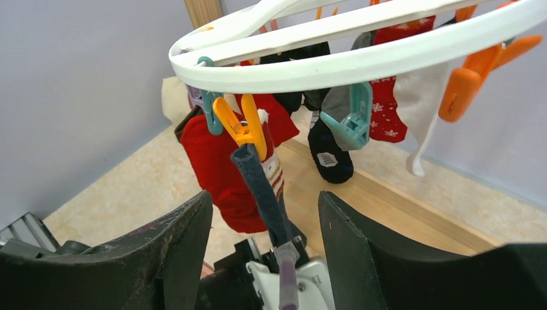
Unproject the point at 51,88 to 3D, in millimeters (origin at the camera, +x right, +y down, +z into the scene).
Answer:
(-491, -152, 610)

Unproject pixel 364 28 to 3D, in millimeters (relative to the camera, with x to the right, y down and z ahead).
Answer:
(66, -94, 204)

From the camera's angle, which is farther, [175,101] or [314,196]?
[175,101]

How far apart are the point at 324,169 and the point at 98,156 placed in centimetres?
61.7

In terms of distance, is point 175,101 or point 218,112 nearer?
point 218,112

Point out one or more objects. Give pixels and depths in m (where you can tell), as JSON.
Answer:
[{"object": "black sock", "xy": [329, 155], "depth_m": 0.613}, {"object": "teal clip", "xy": [351, 116]}, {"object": "red sock", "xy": [220, 168], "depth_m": 0.300}, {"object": "white sock", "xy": [420, 104], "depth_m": 0.402}, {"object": "yellow-orange clip", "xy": [242, 126], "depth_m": 0.208}, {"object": "dark grey sock", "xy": [261, 187], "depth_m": 0.209}]

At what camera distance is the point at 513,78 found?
50.7 centimetres

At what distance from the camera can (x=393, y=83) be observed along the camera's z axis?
418mm

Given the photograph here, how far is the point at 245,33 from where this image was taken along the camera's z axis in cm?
27.7

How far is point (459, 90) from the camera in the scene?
6.38 inches

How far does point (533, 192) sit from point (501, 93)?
0.808 ft

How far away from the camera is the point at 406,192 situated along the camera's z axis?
59.0cm

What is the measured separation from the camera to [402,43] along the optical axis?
12.9 cm

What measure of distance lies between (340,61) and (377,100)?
0.36 m

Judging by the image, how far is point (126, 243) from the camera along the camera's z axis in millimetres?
79

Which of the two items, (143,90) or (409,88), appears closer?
(409,88)

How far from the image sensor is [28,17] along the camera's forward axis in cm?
53.0

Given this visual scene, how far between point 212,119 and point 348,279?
0.20 metres
